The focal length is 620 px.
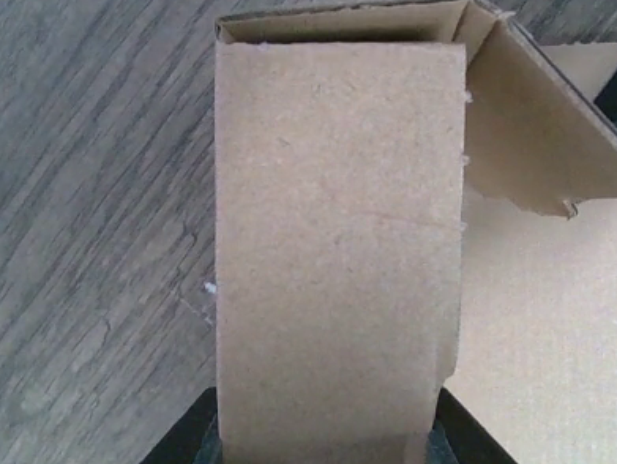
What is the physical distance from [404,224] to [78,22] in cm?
17.8

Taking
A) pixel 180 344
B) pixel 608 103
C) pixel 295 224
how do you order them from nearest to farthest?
pixel 295 224 < pixel 608 103 < pixel 180 344

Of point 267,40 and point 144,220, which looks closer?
point 267,40

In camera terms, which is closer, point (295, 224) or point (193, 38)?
point (295, 224)

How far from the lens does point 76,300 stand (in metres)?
0.221

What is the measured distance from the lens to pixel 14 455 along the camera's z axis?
0.761 feet

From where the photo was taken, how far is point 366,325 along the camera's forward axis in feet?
0.245

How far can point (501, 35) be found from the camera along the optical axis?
0.239 ft

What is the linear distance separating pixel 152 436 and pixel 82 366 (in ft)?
0.114

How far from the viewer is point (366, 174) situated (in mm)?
73

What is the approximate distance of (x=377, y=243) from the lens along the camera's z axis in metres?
0.074

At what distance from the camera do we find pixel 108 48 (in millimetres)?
209

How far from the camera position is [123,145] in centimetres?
21.2

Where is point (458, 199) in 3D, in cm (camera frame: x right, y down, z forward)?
(1.8, -0.4, 7.3)

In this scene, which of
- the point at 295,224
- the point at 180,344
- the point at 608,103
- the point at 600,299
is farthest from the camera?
the point at 180,344

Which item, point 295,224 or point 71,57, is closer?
point 295,224

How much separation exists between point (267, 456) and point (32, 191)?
17.5 cm

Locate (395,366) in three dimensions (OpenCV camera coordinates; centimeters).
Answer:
(1.0, 1.6, 7.5)

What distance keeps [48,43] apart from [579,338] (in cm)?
20.4

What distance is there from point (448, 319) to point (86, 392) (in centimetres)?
18.4

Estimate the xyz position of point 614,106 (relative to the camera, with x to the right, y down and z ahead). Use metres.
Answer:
(0.053, -0.022, 0.105)

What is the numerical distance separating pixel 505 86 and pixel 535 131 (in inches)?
0.47

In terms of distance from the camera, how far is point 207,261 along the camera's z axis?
21.3 cm
